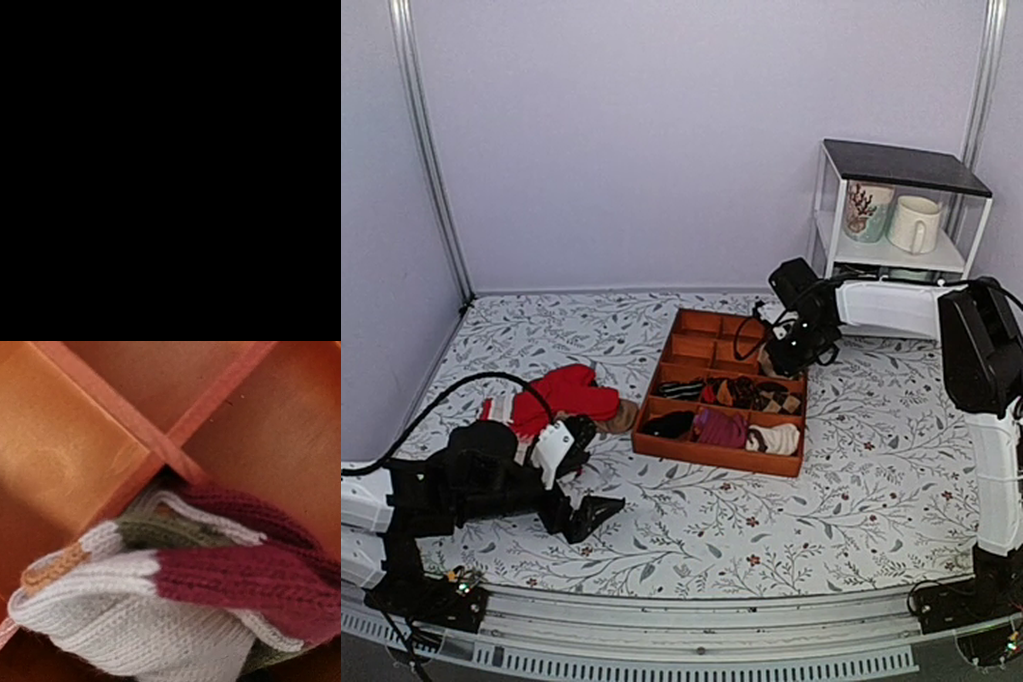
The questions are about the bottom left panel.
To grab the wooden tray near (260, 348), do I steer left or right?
Right.

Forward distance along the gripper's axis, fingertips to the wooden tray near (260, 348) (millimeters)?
Approximately 18 mm.

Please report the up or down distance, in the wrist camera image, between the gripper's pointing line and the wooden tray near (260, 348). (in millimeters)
80 mm up.

